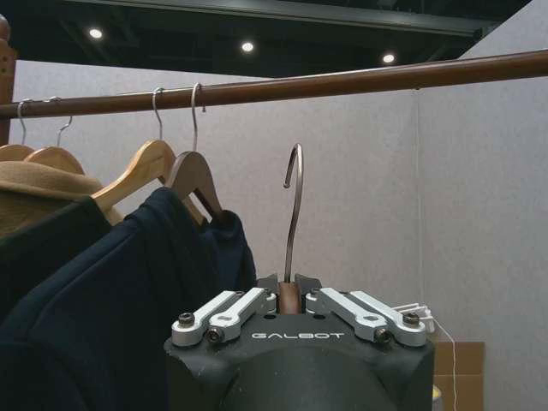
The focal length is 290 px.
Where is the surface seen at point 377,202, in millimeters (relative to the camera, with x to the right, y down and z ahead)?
(687, -15, 1936)

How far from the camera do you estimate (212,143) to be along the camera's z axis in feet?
6.349

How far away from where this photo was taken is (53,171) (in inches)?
14.94

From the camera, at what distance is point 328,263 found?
187.9 cm

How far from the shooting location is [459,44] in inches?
128.88

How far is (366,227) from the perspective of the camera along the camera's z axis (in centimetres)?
191.4

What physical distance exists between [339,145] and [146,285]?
70.96 inches

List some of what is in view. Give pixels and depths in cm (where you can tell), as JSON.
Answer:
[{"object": "metal hook", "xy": [296, 202]}, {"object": "crossbar", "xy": [360, 82], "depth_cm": 31.3}]

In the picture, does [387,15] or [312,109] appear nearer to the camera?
[312,109]

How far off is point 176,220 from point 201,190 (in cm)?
9.7

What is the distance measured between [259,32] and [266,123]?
193.0 centimetres

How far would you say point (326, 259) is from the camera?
74.05 inches

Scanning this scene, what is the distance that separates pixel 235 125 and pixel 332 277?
3.830ft

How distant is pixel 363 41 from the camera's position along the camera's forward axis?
134.46 inches

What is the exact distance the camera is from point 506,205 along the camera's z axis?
1.010 metres

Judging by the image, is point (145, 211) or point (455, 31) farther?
point (455, 31)

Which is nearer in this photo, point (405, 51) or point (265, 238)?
point (265, 238)

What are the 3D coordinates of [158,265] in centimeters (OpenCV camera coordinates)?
(-10.6, 5.7, 27.7)
